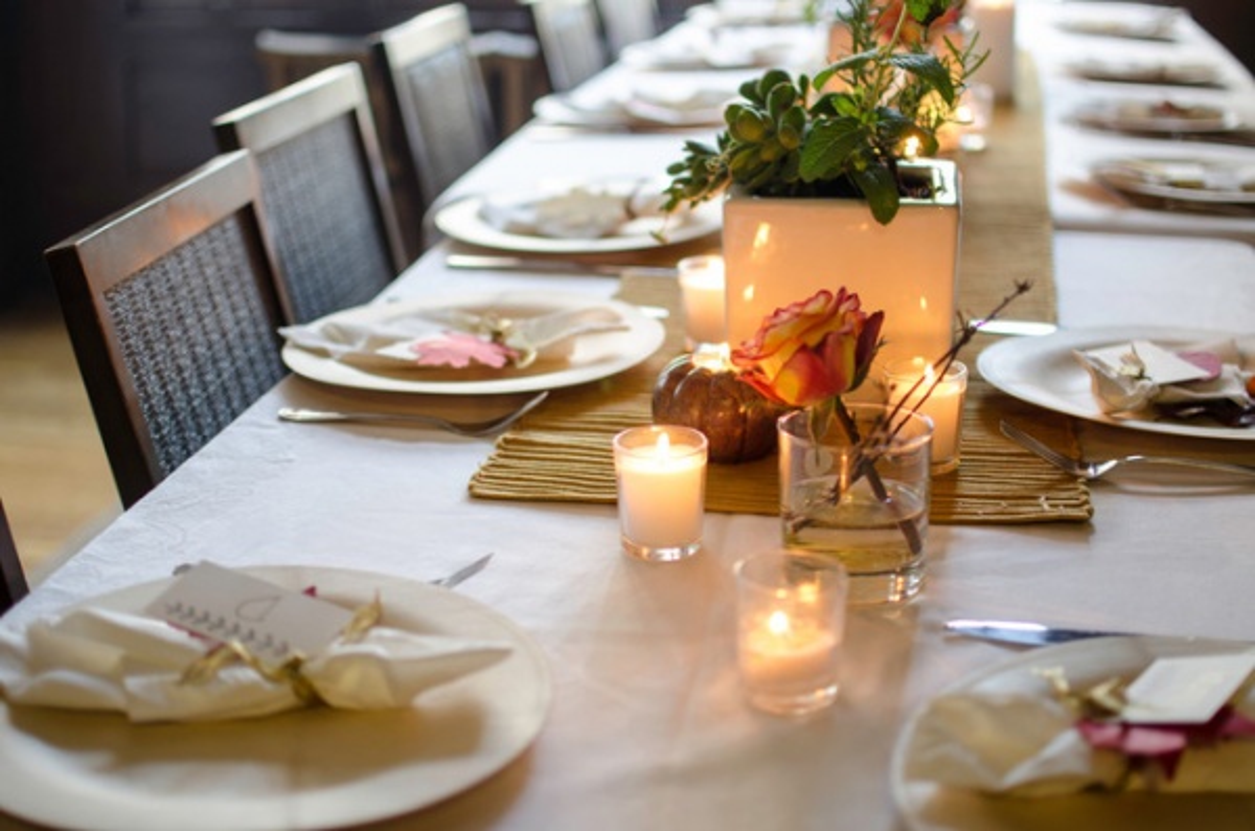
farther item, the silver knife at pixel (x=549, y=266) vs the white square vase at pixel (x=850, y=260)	The silver knife.
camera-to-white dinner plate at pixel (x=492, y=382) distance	5.6 feet.
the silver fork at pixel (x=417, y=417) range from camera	5.4 feet.
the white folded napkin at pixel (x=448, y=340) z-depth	5.7 feet.
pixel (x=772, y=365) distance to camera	4.6 feet.
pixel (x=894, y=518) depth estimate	4.6 feet.
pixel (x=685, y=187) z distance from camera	5.4 feet.
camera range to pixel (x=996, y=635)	4.5 feet.
